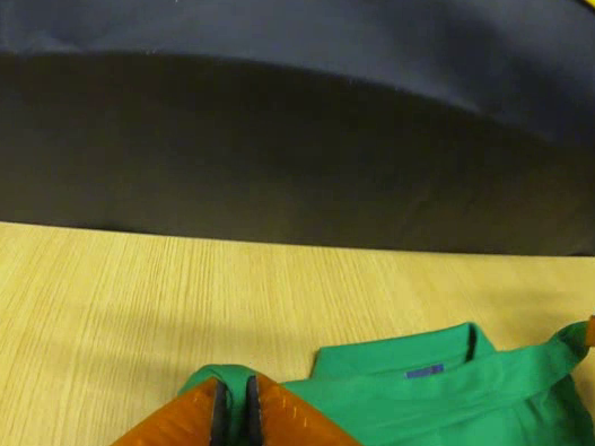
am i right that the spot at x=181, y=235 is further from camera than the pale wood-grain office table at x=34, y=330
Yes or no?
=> yes
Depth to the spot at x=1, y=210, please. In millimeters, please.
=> ~225 mm
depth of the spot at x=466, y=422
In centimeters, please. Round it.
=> ~19 cm
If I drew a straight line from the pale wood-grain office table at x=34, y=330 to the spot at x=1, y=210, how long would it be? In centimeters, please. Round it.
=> ~13 cm
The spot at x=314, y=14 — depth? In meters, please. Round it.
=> ~0.18 m
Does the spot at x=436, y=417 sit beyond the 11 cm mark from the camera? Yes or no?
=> yes
